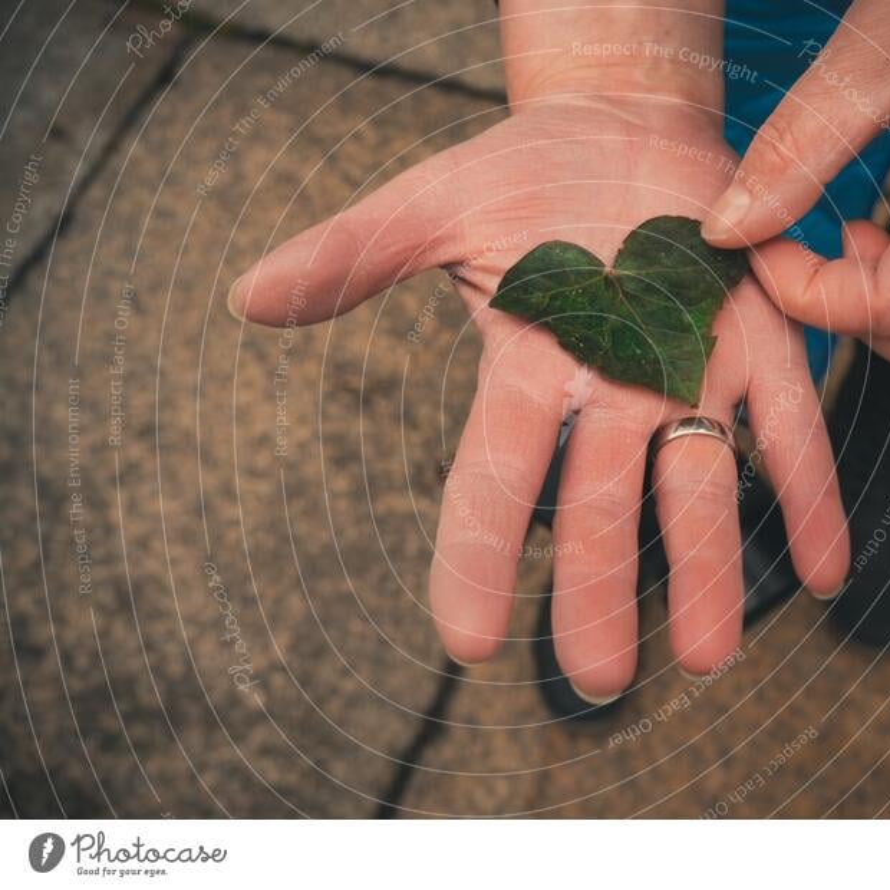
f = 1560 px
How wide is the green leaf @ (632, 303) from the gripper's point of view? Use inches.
2.3 in

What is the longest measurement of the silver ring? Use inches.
0.8 in

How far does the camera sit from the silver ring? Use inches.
16.7 in

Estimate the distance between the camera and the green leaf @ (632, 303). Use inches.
16.1 in

